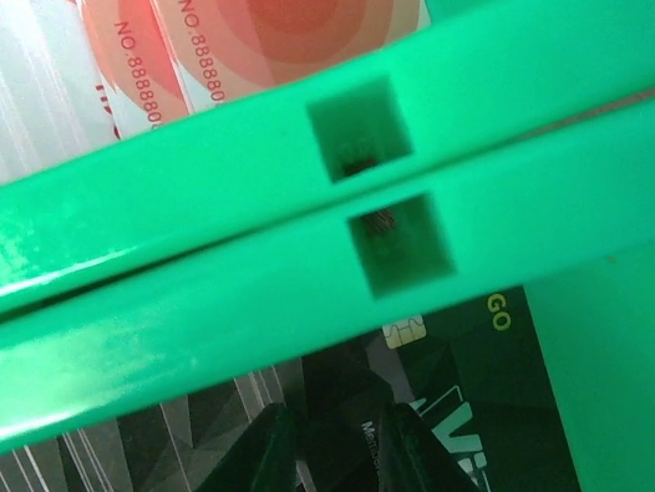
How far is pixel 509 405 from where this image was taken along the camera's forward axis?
0.376 feet

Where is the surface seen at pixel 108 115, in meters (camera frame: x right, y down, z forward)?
(-0.046, -0.028, 0.103)

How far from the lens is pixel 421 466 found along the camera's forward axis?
6.7cm

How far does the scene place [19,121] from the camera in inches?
4.06

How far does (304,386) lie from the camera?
4.33 inches

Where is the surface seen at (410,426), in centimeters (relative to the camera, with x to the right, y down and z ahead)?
(1.4, 3.0, 8.0)

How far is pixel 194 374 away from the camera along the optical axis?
0.129 ft

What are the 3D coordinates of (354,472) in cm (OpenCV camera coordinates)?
(0.6, 5.2, 11.1)

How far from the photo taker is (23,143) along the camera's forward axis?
10.3 centimetres

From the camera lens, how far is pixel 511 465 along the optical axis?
0.382 feet

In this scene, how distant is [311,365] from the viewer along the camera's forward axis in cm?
11.0

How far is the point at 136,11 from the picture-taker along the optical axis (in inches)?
3.94

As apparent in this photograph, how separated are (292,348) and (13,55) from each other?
0.100 m

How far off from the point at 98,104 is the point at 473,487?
10.0 centimetres
